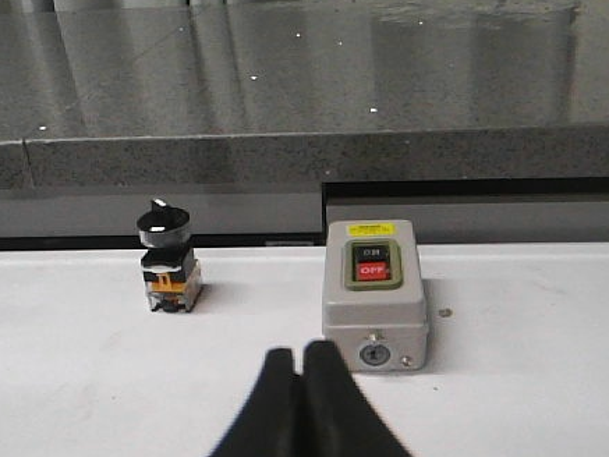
Estimate the camera's range to the spot at pixel (244, 137). 49.3 centimetres.
Need the farther of the spot at pixel (36, 13) and the spot at pixel (487, 360) from the camera. The spot at pixel (36, 13).
please estimate depth for the spot at pixel (553, 204) 50.8 centimetres.
Estimate the distance from the camera to the spot at pixel (421, 220). 52.6 centimetres.
